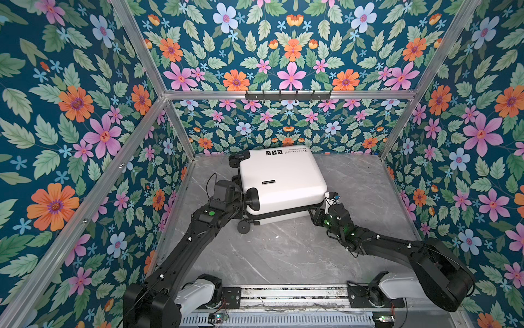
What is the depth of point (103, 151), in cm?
65.0
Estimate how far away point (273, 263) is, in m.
0.834
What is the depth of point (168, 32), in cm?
76.0
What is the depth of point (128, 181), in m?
0.760
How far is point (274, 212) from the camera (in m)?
0.830
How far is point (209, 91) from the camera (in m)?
0.938
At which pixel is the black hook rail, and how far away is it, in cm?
(263, 96), 93.3 cm
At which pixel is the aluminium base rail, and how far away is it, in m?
(271, 297), 0.761 m
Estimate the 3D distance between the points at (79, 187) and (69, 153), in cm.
10.0
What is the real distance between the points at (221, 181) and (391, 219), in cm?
81.7
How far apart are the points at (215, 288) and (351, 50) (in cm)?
101.6
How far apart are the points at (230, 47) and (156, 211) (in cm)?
78.6
